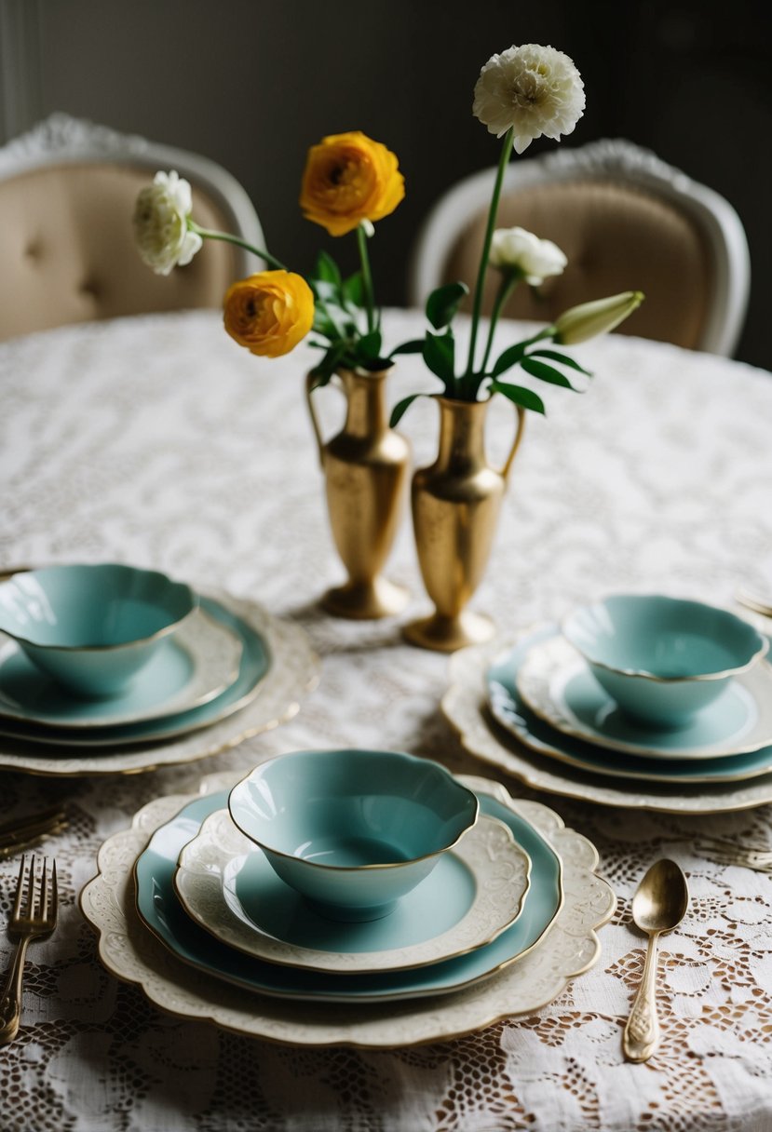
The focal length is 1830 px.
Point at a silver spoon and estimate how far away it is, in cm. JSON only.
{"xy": [652, 921], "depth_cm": 111.5}
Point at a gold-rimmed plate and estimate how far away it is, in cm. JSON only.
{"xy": [347, 1019], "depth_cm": 99.8}
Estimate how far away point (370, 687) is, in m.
1.387
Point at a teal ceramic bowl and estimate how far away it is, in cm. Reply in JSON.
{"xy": [353, 823], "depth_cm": 111.3}
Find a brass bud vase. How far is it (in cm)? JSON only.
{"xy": [457, 524], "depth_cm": 140.1}
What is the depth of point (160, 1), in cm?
344.6
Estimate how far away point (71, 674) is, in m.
1.262
